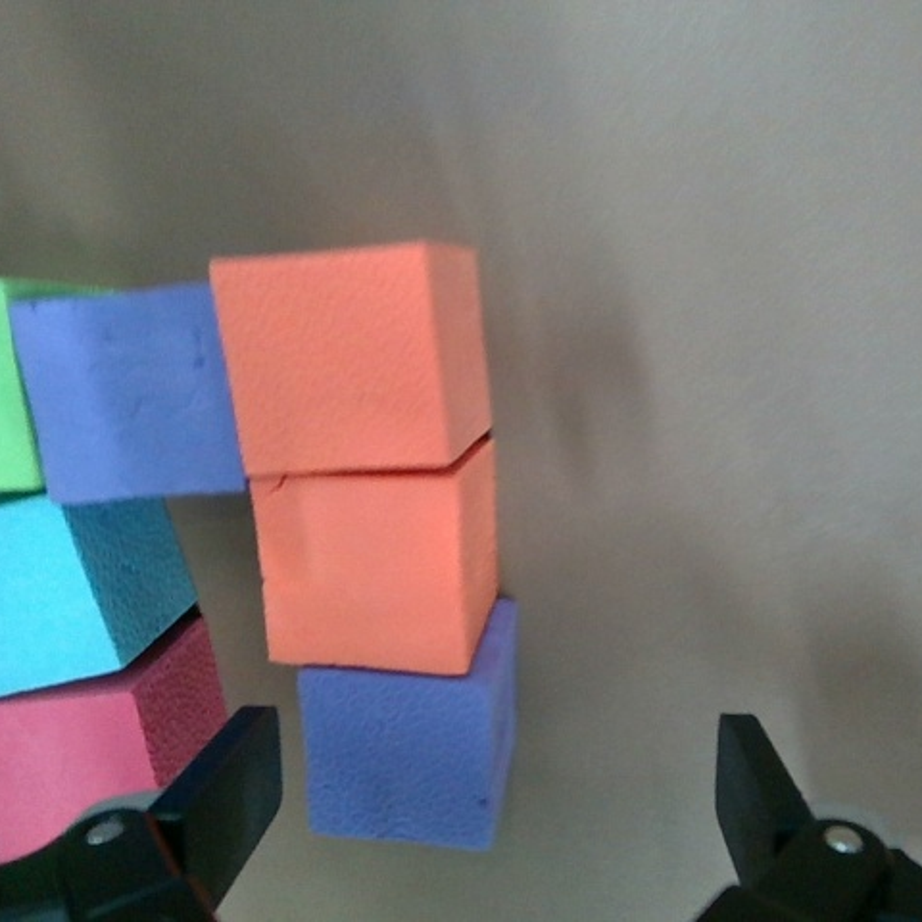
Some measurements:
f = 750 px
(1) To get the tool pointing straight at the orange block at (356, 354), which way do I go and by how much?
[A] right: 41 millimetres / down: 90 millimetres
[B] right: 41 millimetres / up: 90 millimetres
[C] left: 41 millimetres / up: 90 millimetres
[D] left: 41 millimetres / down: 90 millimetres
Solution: C
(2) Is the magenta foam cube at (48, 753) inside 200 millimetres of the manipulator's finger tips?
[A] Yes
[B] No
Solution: A
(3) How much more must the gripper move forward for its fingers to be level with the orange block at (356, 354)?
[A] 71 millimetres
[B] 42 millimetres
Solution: B
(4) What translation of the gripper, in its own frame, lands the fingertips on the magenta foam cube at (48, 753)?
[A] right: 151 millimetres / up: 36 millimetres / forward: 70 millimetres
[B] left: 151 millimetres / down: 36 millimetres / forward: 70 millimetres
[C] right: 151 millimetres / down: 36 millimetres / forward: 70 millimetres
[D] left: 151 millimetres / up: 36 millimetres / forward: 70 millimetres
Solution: B
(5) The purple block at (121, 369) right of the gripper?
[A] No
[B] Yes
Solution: A
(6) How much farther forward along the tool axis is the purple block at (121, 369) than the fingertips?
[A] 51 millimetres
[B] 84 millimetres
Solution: A
